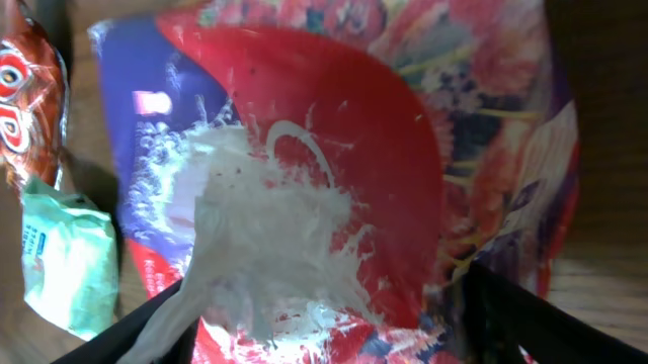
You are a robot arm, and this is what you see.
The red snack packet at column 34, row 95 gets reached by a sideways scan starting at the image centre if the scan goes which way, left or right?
left
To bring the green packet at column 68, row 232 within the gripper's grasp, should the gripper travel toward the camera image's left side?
yes
